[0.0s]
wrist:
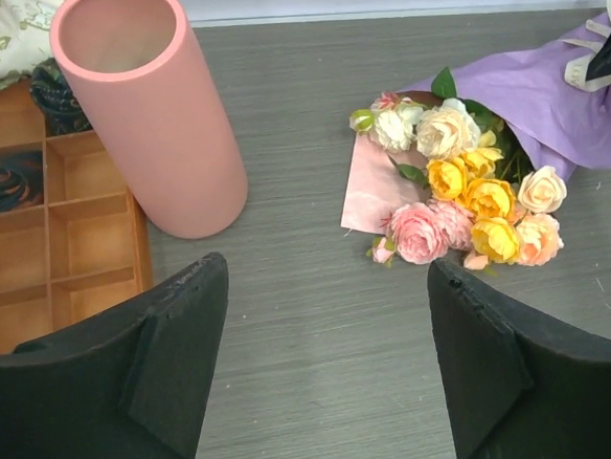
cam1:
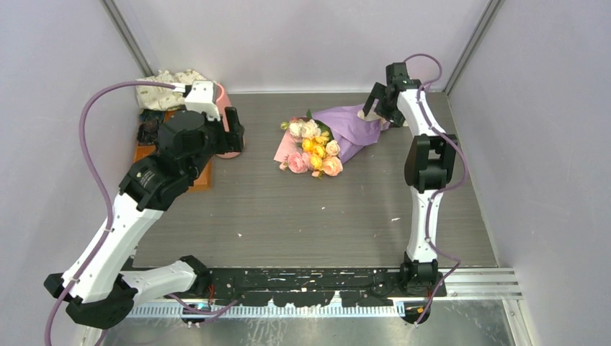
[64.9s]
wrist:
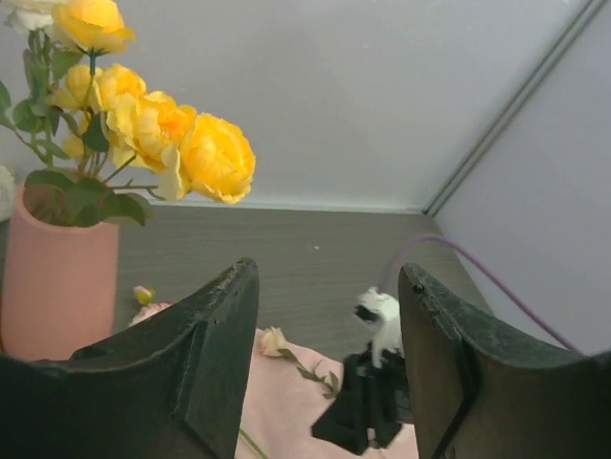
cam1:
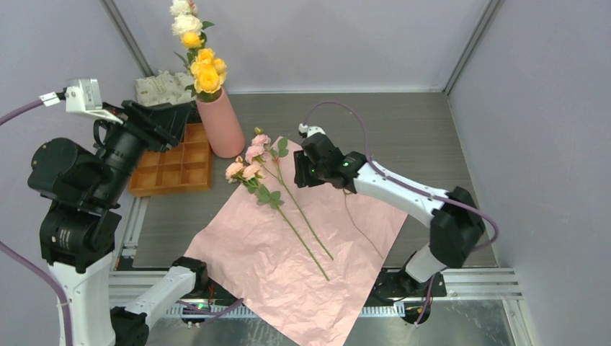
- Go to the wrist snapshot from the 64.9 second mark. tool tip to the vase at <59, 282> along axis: 14.8 cm
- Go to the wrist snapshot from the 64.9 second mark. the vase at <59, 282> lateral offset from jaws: left: 26.9 cm
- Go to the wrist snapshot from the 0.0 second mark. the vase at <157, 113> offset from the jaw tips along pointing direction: 17.2 cm
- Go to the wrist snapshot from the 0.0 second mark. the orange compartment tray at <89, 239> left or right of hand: left
